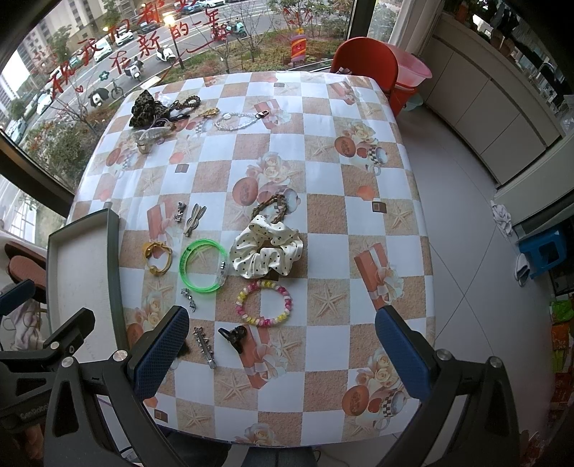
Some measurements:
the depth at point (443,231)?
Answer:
95.1 centimetres
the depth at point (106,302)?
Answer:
28.2 centimetres
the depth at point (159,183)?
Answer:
35.0 centimetres
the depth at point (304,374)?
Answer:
26.7 centimetres
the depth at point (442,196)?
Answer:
101.1 centimetres
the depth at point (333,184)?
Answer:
35.0 centimetres
